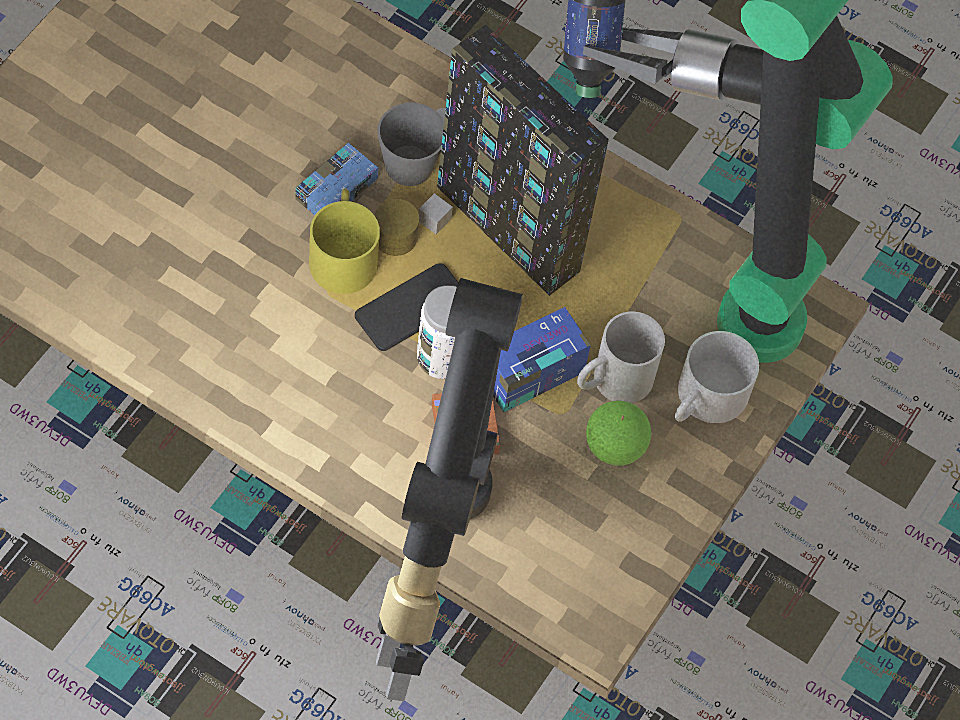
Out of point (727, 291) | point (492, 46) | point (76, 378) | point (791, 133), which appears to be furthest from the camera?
point (76, 378)

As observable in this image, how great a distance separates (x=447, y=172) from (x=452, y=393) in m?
0.652

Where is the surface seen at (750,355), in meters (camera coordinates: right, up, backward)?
(0.342, 0.006, -3.246)

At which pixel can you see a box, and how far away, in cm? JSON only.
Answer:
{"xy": [337, 179], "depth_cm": 336.2}

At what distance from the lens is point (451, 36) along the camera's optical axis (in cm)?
441.7

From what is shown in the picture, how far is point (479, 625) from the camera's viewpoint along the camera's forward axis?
3.915 metres

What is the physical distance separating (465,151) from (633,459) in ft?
1.470

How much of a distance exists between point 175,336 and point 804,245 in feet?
2.636

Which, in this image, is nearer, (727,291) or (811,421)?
(727,291)

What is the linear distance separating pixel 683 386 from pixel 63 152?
87.4 cm

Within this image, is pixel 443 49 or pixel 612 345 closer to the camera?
pixel 612 345

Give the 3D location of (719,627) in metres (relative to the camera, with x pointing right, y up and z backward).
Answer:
(0.368, -0.411, -3.942)

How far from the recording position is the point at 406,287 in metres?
3.319

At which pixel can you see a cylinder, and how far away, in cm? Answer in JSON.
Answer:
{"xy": [397, 226], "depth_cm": 331.4}

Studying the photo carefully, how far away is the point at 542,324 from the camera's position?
323.0cm

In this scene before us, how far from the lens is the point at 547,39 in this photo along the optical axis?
14.530ft

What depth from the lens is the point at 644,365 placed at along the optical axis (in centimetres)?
318.3

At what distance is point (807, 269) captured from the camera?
3193 millimetres

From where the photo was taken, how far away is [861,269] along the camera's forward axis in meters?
4.259
